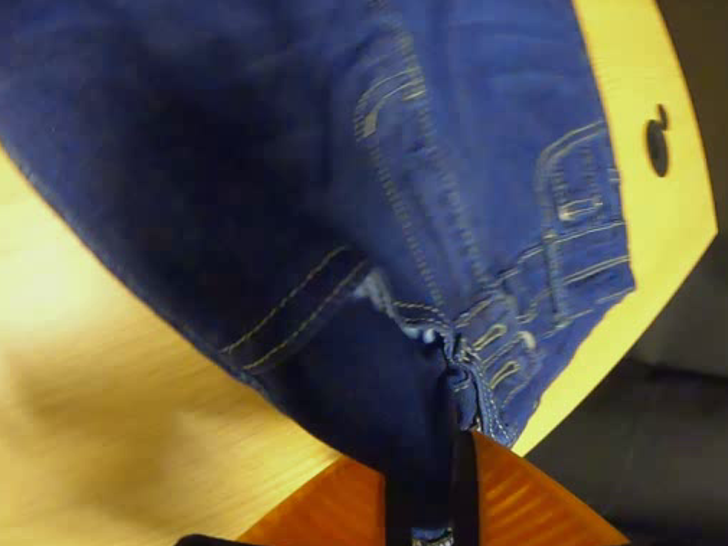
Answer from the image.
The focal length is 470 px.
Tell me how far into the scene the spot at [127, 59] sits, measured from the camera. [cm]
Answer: 12.5 centimetres
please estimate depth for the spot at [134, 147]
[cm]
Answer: 13.0 centimetres
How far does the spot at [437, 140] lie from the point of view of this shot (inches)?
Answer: 7.4 inches
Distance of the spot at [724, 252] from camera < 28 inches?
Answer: yes
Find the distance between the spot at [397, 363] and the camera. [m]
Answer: 0.160 metres
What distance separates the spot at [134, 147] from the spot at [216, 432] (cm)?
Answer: 11.8 centimetres
